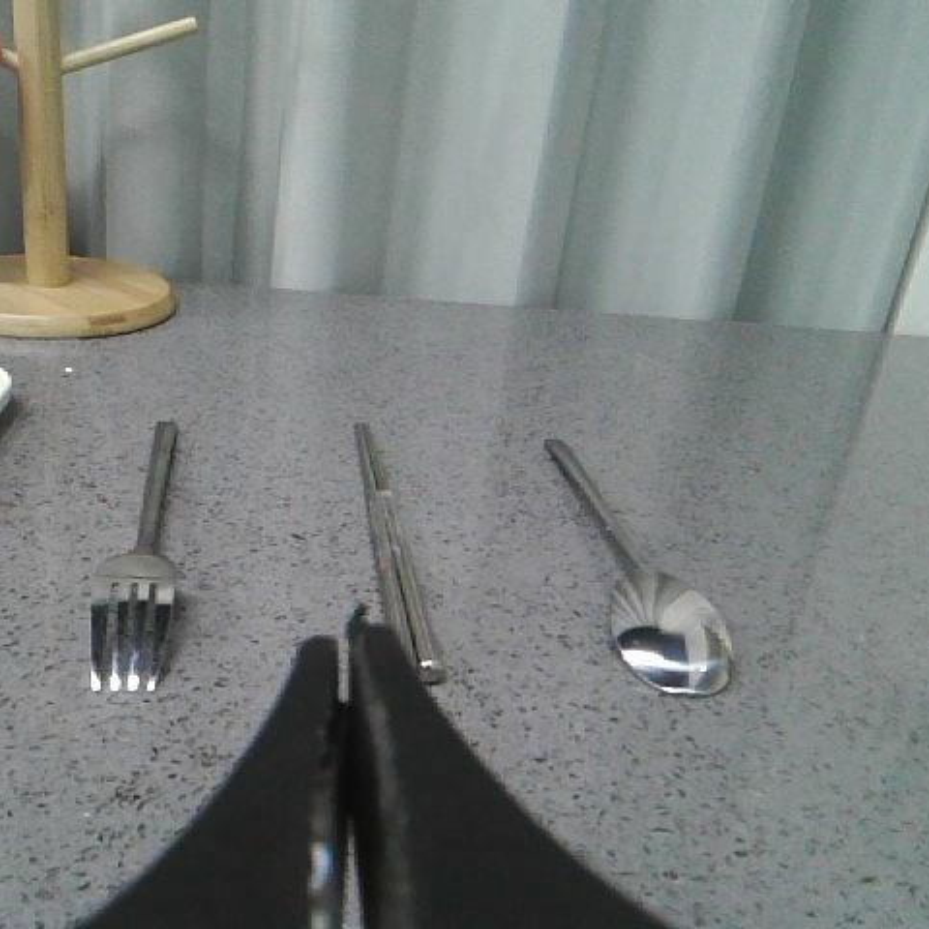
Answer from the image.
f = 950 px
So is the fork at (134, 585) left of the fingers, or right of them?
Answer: Left.
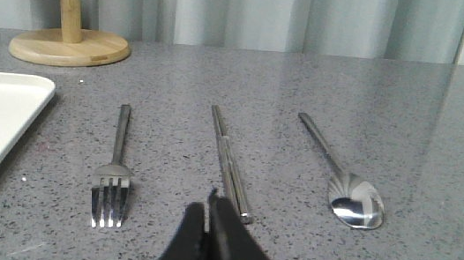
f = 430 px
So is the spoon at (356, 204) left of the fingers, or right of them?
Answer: Right.
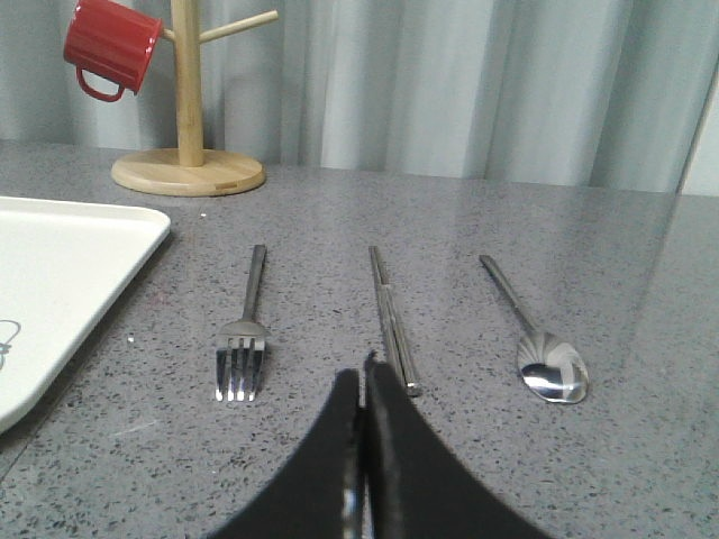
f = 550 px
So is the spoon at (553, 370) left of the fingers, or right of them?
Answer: Right.
